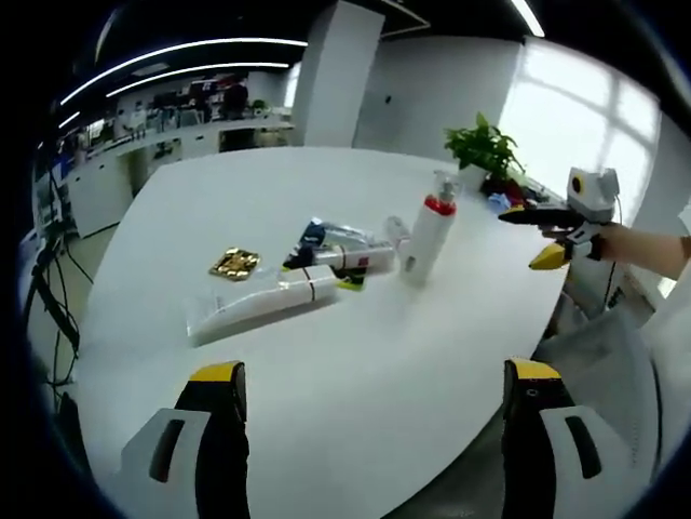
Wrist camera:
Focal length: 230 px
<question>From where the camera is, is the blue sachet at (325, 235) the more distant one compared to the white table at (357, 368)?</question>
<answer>yes</answer>
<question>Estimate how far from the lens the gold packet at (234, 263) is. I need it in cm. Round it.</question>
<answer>29 centimeters</answer>
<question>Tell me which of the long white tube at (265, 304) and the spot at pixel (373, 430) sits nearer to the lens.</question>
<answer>the spot at pixel (373, 430)</answer>
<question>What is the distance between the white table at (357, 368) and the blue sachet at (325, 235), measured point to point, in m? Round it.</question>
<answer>0.24 meters</answer>
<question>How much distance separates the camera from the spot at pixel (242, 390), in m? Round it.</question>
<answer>0.09 meters</answer>
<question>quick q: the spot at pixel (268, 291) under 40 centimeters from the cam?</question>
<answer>yes</answer>
